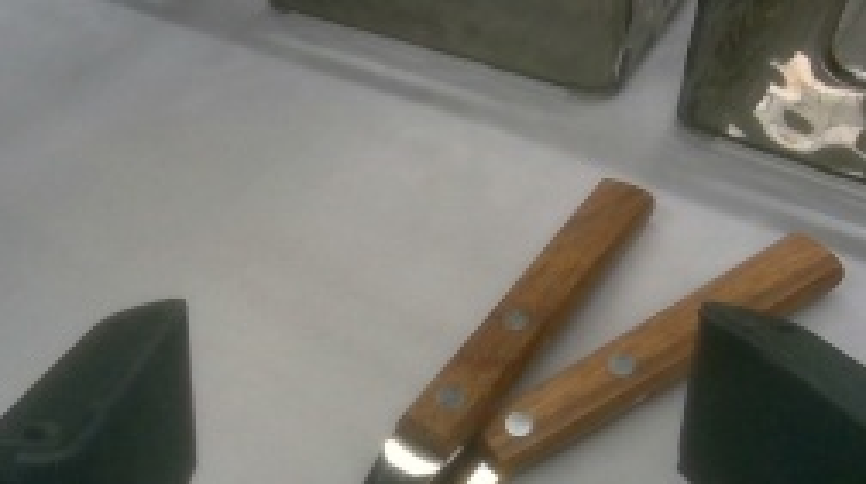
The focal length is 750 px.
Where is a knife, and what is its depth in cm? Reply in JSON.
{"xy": [788, 276], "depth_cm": 17.5}
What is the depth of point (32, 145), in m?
0.27
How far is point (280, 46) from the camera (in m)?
0.29
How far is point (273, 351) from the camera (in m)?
0.20
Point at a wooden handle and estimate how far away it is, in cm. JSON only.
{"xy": [458, 399], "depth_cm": 15.7}
